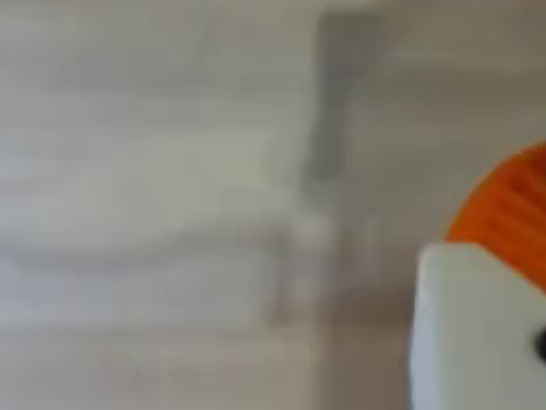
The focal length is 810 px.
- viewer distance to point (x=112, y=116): 11.9 in
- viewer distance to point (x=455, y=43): 11.3 in
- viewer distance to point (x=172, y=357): 13.4 in
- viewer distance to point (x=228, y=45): 11.4 in
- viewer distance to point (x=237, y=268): 12.8 in
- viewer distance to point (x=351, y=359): 13.5 in
